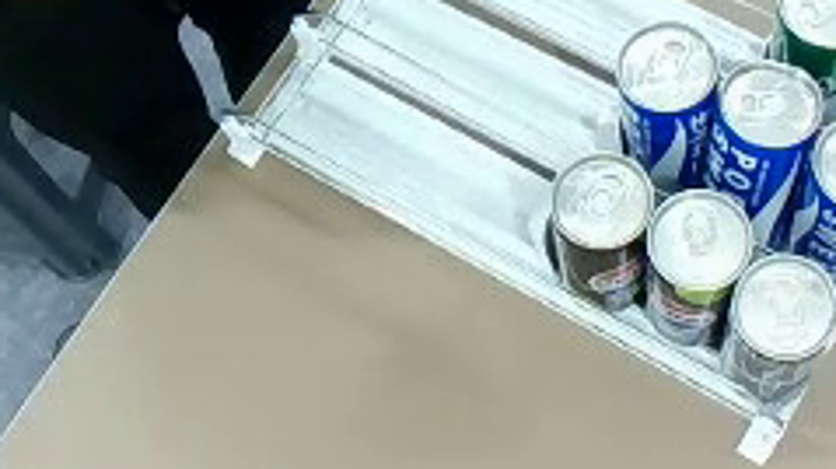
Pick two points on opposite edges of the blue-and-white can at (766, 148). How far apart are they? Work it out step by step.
Physical size ≈ 4.8 cm
Endpoints: (712, 126), (803, 164)
Size in pixels = √((803 − 712)² + (164 − 126)²) = 99 px
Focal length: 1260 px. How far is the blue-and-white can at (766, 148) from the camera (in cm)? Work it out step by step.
Distance = focal length × physical size / size in pixels = 1260 × 4.8 / 99 = 61.1 cm
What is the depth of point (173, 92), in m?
1.087
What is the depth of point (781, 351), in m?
0.567
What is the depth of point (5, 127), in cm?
150.1
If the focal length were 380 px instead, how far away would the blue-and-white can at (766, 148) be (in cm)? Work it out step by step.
Distance = focal length × physical size / size in pixels = 380 × 4.8 / 99 = 18.4 cm
